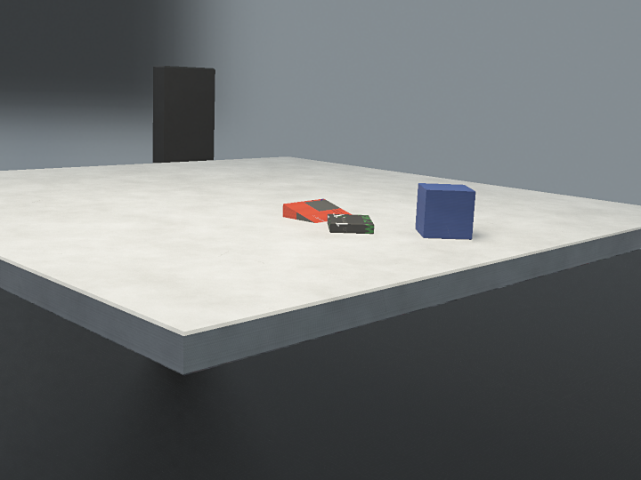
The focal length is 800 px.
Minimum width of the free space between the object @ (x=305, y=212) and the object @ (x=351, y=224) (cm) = 0.7
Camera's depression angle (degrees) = 11
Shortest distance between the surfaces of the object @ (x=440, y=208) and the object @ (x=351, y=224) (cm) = 5.2
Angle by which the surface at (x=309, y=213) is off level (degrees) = 16
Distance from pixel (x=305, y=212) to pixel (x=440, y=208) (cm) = 17.4
